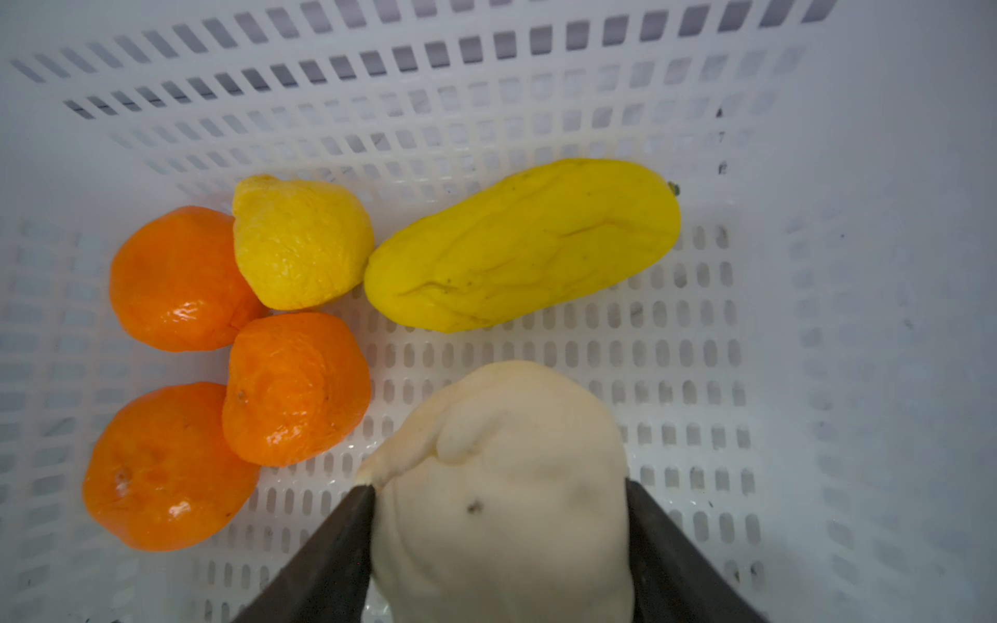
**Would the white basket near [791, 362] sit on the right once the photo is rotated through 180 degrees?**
no

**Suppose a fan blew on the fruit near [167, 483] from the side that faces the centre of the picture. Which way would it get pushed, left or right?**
left

